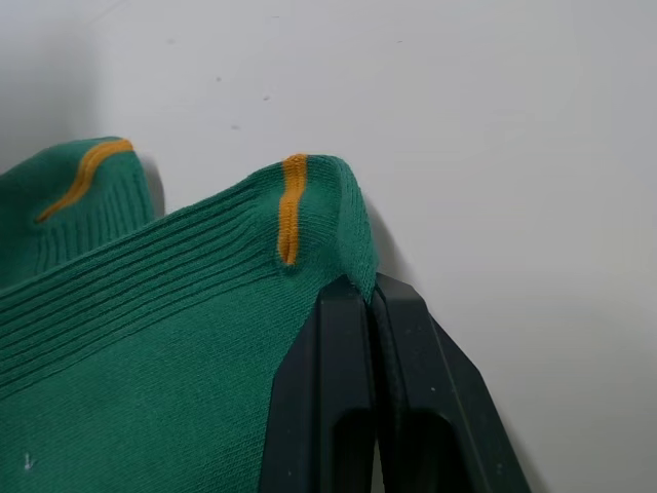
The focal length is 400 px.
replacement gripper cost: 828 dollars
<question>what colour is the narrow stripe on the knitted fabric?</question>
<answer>orange-yellow</answer>
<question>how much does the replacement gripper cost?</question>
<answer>the replacement gripper costs 828 dollars.</answer>
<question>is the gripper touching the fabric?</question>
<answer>yes, it's pinching it</answer>
<question>Tell me the distance between the spot at pixel (82,29) and the cuff seen at (293,211). No need to be exact.</question>
<answer>19 centimeters.</answer>
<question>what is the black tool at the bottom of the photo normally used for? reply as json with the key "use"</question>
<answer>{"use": "gripping and picking up objects"}</answer>
